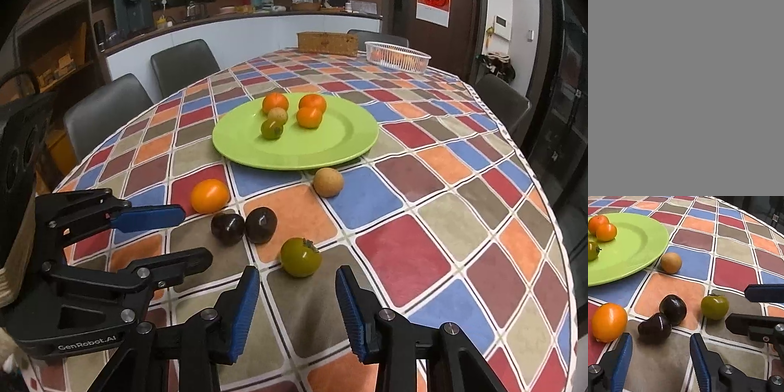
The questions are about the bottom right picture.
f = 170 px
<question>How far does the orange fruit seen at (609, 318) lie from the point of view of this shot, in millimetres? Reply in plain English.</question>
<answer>The orange fruit seen at (609, 318) has a depth from the camera of 135 millimetres.</answer>
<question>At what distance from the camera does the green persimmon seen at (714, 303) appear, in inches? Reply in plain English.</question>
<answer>From the viewpoint of this photo, the green persimmon seen at (714, 303) is 6 inches away.</answer>
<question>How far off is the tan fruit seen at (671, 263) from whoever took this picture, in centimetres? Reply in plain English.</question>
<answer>In camera coordinates, the tan fruit seen at (671, 263) has a depth of 20 centimetres.</answer>
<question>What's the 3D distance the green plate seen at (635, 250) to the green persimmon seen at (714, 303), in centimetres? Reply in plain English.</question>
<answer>distance from the green plate seen at (635, 250) to the green persimmon seen at (714, 303) is roughly 14 centimetres</answer>
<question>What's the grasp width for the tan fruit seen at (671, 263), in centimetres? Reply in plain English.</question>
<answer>The real-world width of the tan fruit seen at (671, 263) is close to 3 centimetres.</answer>
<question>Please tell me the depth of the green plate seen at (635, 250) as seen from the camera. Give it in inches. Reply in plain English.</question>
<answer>The green plate seen at (635, 250) is at a depth of 9 inches.</answer>
